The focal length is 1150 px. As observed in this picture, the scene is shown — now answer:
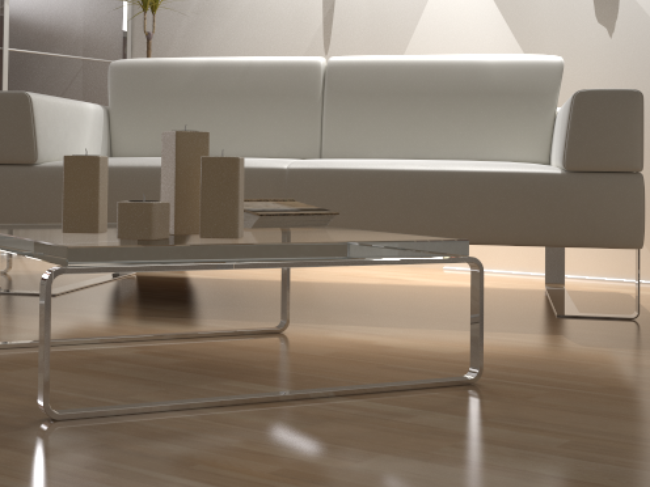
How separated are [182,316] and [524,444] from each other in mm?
1408

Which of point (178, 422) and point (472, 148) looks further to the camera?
point (472, 148)

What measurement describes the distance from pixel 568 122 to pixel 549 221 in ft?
0.82

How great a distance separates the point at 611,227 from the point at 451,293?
78cm

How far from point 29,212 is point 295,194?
742 mm

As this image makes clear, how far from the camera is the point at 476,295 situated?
205 cm

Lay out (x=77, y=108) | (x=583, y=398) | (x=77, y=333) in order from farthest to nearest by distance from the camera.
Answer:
1. (x=77, y=108)
2. (x=77, y=333)
3. (x=583, y=398)

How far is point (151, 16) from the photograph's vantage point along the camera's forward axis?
5.24m

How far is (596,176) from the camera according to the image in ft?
9.45

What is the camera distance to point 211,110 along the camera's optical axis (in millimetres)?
3639

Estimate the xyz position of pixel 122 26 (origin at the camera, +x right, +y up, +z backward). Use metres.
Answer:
(-0.96, 1.03, -5.34)

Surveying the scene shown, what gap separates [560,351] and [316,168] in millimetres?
843

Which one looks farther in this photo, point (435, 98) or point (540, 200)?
point (435, 98)

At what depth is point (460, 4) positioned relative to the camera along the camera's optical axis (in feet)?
14.4

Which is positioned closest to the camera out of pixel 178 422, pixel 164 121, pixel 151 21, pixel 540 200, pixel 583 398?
pixel 178 422

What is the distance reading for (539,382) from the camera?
2.08 metres

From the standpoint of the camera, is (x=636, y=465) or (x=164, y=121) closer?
(x=636, y=465)

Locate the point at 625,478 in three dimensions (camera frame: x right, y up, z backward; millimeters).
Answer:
(357, -279, -1448)

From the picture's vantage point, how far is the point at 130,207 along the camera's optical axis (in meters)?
1.84

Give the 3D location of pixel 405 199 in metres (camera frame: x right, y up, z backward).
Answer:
(0.20, 0.11, -2.94)

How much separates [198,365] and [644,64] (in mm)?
2437

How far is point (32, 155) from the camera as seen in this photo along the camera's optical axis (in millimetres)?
3087

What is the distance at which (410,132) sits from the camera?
3.54 metres
